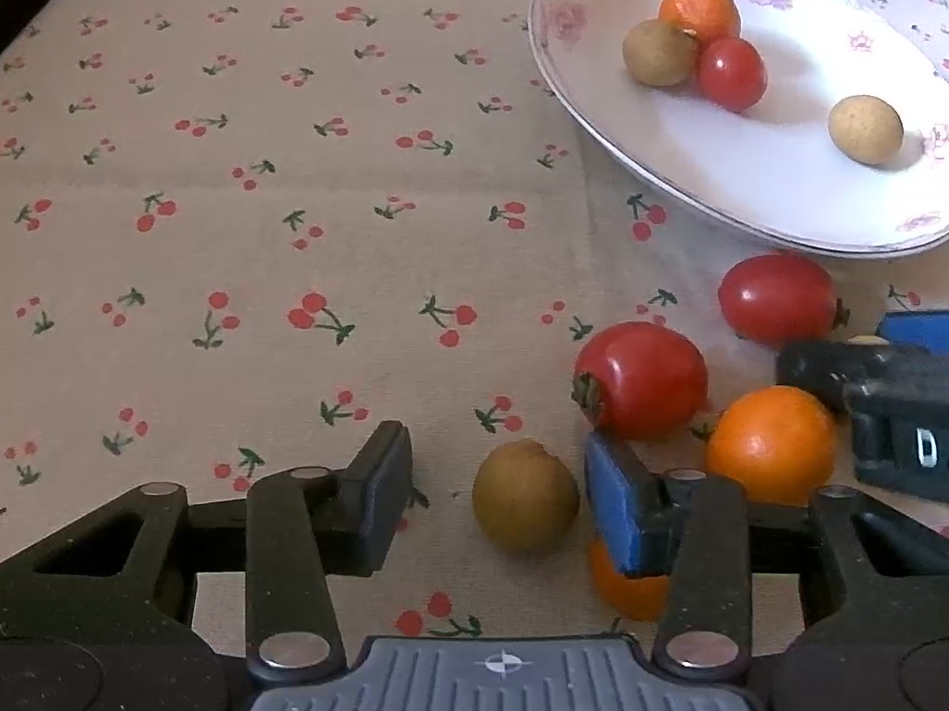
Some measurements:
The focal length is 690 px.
Would turning the camera left reduce the error in centring the white flowered plate @ 769,172?
No.
Using a heat-style depth colormap where near is light and far is dark, would the orange @ 697,6 or the tan round fruit @ 528,498 be the darker patch? Answer the orange @ 697,6 or the tan round fruit @ 528,498.
The orange.
With a gradient filter shading the lower part of the frame, which of the tan round fruit @ 528,498 or the orange @ 697,6 receives heavier shading?
The tan round fruit.
With the origin at the orange @ 697,6 and x increasing to the right in the image, is the tan round fruit @ 528,498's x coordinate positive or negative?
Negative.
Sorting the image centre and the white flowered plate @ 769,172 by x ascending, which comes first, the centre or the object?
The centre.
In a depth visualization where nearer surfaces are drawn brighter, which would appear darker, the tan round fruit @ 528,498 or the orange @ 697,6?
The orange.
